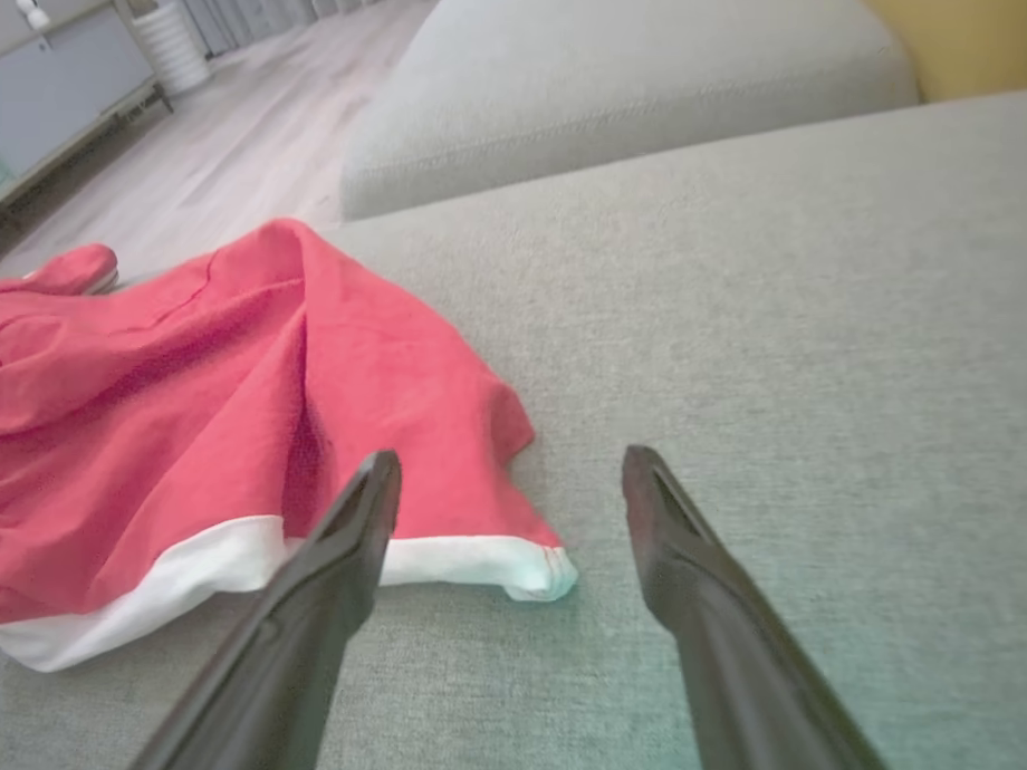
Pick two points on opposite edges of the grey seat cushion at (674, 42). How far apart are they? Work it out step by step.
Physical size ≈ 50.2 cm
Edges: (368, 106), (862, 4)
Size in pixels = √((862 − 368)² + (106 − 4)²) = 504 px
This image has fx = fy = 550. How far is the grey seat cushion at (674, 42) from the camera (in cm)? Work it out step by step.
Depth = focal length × physical size / size in pixels = 550 × 50.2 / 504 = 54.8 cm
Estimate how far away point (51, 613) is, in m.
0.181
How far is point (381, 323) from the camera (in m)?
0.190
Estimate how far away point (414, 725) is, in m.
0.147
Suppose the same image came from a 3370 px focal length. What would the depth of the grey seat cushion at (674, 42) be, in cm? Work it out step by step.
Depth = focal length × physical size / size in pixels = 3370 × 50.2 / 504 = 335.7 cm
